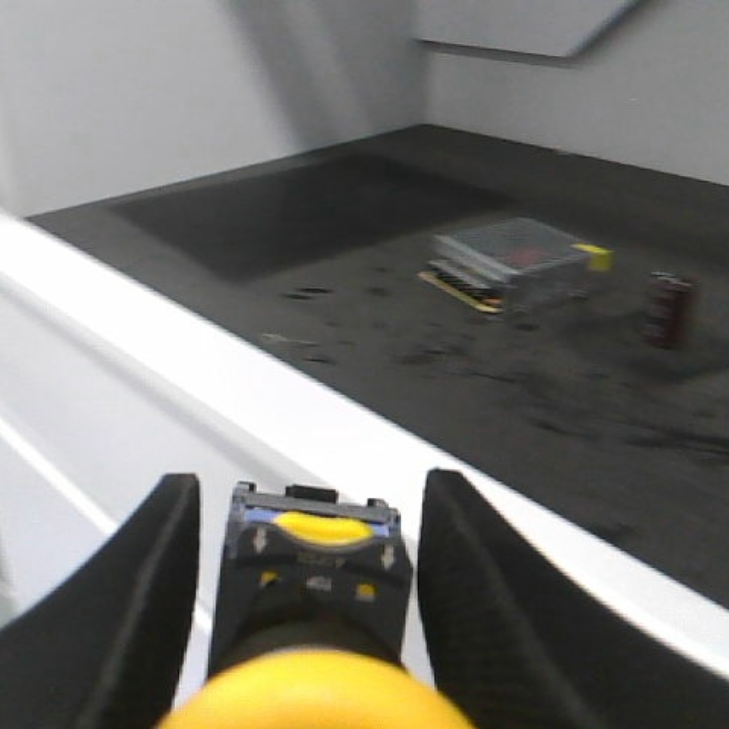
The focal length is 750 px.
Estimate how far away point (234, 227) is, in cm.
80.6
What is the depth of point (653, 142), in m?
1.009
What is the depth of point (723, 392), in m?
0.524
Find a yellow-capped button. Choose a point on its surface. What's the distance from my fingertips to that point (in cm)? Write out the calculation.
Where the fingertips would meet: at (310, 528), depth ≈ 12.0 cm
Yellow-capped button: at (319, 530), depth ≈ 11.9 cm
Ahead = object depth - fingertip depth = 11.9 - 12.0 = -0.1 cm
Right of the fingertips ≈ 0.2 cm
Down from the fingertips ≈ 0.0 cm
Straight-line distance = sqrt(ahead^2 + right^2 + down^2) = sqrt((-0.1)^2 + 0.2^2 + 0.0^2) = 0.2 cm
